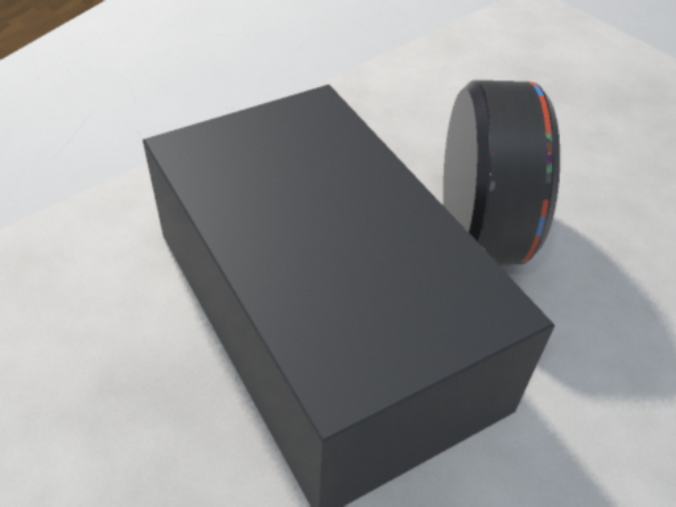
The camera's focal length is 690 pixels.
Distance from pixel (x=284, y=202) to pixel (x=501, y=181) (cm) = 9
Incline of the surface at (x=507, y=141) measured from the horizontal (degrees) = 30
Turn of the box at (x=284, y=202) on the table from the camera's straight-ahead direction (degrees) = 32
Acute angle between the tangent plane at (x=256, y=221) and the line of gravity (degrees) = 90
